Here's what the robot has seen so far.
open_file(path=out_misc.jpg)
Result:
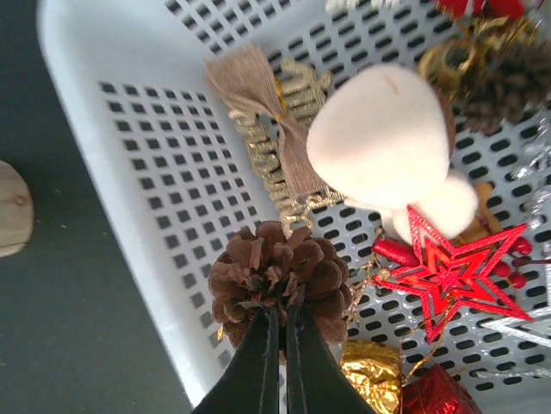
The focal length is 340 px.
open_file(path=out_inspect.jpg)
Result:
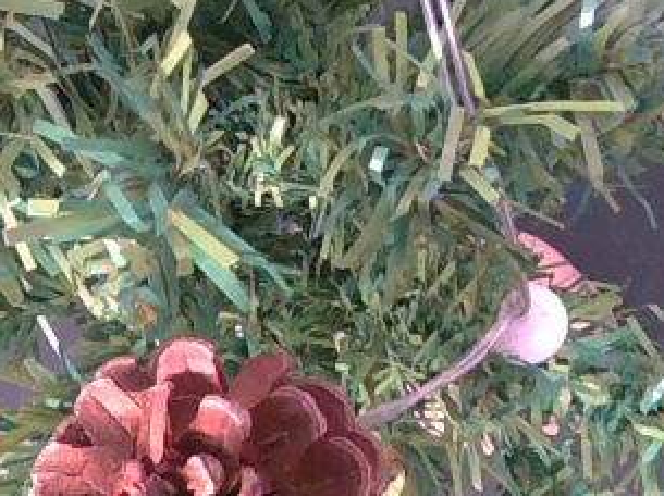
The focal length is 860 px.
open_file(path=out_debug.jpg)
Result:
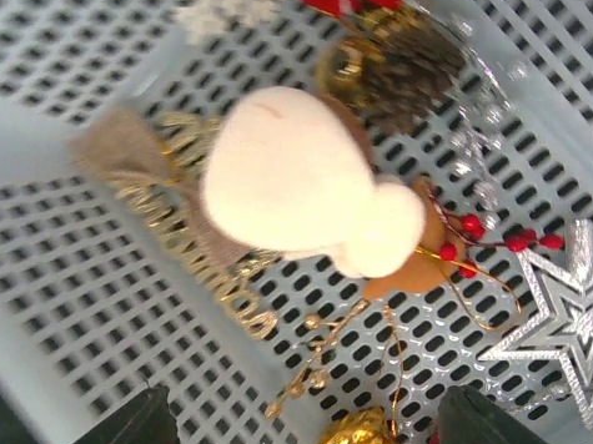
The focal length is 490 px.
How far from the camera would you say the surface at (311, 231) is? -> Approximately 22.7cm.
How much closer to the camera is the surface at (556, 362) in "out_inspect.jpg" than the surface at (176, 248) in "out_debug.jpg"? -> 9.5cm.
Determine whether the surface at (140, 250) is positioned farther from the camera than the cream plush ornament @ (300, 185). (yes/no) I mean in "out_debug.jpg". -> Yes.
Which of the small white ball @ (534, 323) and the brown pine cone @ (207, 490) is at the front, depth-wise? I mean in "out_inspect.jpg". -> The brown pine cone.
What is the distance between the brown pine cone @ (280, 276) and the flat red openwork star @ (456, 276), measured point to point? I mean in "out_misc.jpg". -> Approximately 14.2cm.
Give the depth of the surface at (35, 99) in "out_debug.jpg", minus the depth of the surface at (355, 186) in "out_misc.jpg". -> 4.4cm.
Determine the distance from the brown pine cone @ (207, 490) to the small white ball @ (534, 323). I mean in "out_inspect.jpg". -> Approximately 8.6cm.
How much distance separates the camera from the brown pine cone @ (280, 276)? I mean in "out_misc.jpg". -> Approximately 9.5cm.
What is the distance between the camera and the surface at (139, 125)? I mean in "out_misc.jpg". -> Approximately 17.4cm.
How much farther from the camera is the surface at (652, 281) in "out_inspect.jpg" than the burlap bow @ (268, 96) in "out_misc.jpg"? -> 17.9cm.
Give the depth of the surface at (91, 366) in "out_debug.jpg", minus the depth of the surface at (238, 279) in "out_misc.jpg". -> 10.1cm.
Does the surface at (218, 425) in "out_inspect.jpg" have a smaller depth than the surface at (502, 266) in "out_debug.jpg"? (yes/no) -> Yes.
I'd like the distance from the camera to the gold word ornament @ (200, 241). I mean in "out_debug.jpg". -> Approximately 25.3cm.
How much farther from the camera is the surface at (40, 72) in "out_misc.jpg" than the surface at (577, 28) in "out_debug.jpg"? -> 10.7cm.
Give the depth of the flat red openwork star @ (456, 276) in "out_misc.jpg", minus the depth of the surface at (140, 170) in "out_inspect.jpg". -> 6.9cm.
